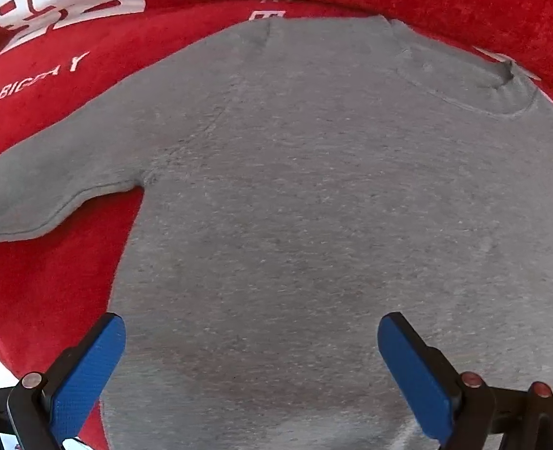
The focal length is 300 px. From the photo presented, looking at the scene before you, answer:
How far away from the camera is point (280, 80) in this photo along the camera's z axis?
7.84 inches

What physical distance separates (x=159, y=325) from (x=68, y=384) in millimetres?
94

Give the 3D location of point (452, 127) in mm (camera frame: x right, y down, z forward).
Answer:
(133, -72, 189)

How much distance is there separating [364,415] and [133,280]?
151 millimetres

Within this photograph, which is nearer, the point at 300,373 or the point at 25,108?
the point at 300,373

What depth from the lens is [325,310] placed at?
0.504 feet

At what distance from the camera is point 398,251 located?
6.44 inches

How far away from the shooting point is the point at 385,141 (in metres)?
0.186

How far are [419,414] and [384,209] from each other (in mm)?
122

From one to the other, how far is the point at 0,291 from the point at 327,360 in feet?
0.905

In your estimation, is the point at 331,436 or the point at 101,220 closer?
the point at 331,436

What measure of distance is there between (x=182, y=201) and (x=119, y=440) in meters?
0.163

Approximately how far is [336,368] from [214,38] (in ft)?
0.815

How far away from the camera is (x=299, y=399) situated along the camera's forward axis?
0.138m

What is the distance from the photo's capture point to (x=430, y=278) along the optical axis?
0.157 meters

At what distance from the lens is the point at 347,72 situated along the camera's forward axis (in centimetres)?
20.4

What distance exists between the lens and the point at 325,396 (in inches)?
5.41

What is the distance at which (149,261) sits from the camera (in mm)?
162

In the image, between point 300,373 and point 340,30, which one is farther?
point 340,30

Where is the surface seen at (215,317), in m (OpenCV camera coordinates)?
(-0.032, 0.049, 0.152)

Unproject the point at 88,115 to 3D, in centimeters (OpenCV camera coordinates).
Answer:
(-15.2, -9.1, 19.9)
